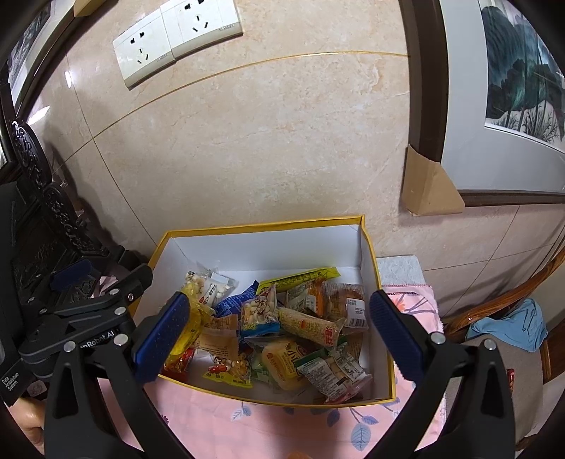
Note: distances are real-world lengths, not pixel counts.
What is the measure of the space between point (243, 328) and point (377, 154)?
29.1cm

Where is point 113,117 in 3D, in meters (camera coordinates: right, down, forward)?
(-0.255, -0.173, 0.221)

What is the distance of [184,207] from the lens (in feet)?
1.118

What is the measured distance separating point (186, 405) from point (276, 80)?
1.482ft

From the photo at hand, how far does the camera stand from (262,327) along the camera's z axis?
263 mm

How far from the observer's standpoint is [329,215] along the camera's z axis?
1.061 feet

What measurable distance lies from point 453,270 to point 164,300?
2.021ft

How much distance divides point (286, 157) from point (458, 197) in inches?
9.15

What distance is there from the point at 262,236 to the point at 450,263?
1.375 ft

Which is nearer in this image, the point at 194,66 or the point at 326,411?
the point at 194,66

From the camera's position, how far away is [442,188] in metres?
0.201

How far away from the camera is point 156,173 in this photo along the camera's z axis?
0.294 m

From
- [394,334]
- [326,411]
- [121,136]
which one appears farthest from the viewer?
[121,136]

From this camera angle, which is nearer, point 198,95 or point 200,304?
point 198,95

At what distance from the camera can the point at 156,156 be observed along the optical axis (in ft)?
0.894

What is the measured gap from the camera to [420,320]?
0.853 ft

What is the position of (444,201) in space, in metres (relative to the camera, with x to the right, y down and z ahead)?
(0.204, -0.036, 0.213)

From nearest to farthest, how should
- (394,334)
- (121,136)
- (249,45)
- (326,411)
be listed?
(394,334) → (249,45) → (326,411) → (121,136)

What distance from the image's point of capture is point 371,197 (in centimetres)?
29.0

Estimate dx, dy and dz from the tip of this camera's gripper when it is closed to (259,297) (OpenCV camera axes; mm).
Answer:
(-31, 57, 166)

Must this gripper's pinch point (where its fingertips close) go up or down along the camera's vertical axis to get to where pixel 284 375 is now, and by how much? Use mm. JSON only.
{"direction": "down", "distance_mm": 131}

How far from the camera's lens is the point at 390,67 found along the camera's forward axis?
16.3cm

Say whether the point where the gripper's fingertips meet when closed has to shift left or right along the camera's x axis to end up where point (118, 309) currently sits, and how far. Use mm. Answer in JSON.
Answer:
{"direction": "left", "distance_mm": 88}

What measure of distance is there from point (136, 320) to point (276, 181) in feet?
0.940

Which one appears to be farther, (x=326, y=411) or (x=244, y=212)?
(x=244, y=212)

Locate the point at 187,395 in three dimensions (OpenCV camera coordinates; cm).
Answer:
(-14.3, 25.3, 23.9)

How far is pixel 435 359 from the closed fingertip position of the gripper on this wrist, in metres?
0.095
